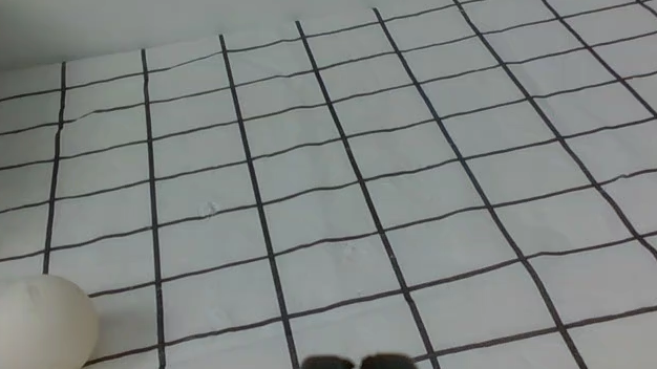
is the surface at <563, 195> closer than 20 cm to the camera No.
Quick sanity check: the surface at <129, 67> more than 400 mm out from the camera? Yes.
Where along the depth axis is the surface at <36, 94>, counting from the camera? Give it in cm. 55.6 cm.
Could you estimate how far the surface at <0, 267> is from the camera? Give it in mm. 421 mm.
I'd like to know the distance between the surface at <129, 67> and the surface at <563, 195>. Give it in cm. 28.3 cm.
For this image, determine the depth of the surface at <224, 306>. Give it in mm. 381 mm.
